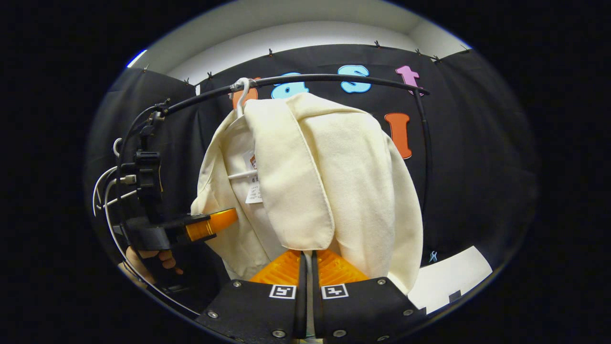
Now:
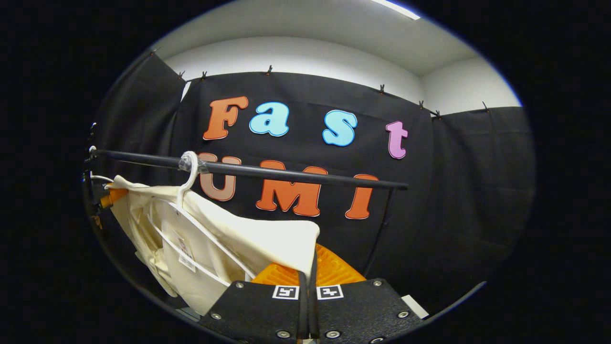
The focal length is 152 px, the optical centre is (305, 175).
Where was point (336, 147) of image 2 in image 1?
[359, 94]
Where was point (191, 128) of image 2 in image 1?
[216, 118]
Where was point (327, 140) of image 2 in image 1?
[347, 90]
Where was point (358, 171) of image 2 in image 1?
[386, 111]
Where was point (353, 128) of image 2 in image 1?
[367, 76]
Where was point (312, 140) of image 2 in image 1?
[334, 93]
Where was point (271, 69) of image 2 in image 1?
[272, 52]
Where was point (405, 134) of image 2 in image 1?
[415, 75]
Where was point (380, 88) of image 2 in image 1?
[375, 43]
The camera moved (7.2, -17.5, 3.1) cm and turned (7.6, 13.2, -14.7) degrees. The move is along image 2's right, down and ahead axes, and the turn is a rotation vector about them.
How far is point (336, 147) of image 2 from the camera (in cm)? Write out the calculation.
Same point in image 1: (359, 94)
Lens distortion: too large to triangulate
Estimated depth ~ 84.6 cm
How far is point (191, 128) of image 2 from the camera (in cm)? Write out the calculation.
Same point in image 1: (216, 118)
Lens distortion: too large to triangulate
Estimated depth ~ 84.1 cm
